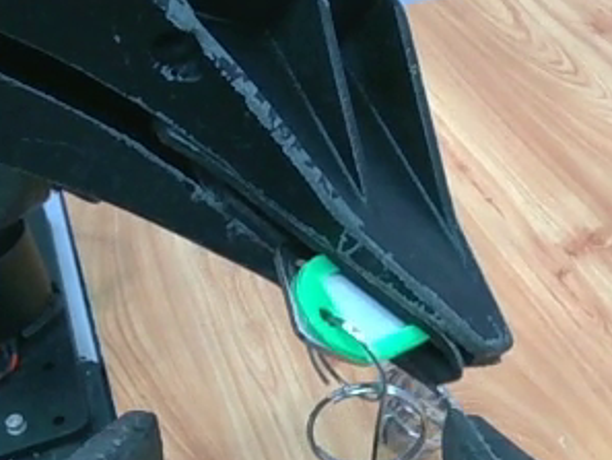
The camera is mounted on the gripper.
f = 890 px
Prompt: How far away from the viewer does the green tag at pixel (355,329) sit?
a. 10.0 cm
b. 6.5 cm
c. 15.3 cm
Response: c.

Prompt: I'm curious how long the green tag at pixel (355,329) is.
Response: 2.3 cm

